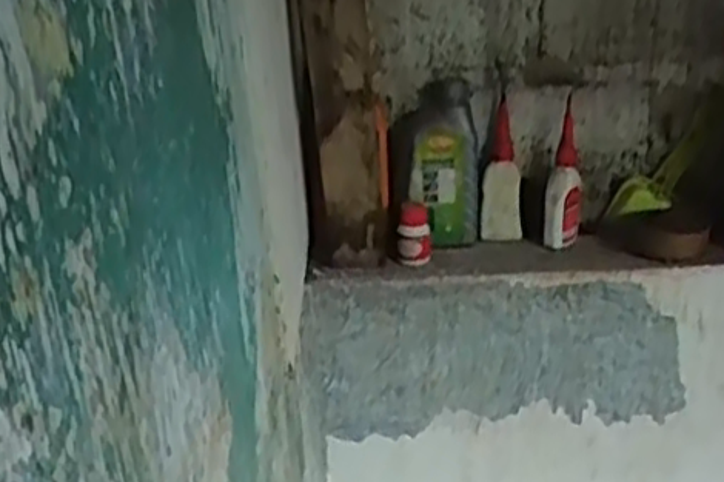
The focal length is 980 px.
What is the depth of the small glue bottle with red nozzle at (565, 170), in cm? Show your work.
Endpoints: (570, 92), (561, 249)
Actual span ≈ 19.9 cm
Apparent span = sqrt((570 - 561)^2 + (249 - 92)^2) = 157 px
Distance = focal length * actual span / apparent span = 980 * 19.9 / 157 = 124.2 cm
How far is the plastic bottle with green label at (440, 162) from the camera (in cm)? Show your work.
Endpoints: (435, 79), (435, 247)
Actual span ≈ 21.1 cm
Apparent span = 247 - 79 = 168 px
Distance = focal length * actual span / apparent span = 980 * 21.1 / 168 = 123.1 cm
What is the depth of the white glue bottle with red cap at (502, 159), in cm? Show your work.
Endpoints: (503, 95), (502, 241)
Actual span ≈ 18.7 cm
Apparent span = sqrt((503 - 502)^2 + (241 - 95)^2) = 146 px
Distance = focal length * actual span / apparent span = 980 * 18.7 / 146 = 125.5 cm
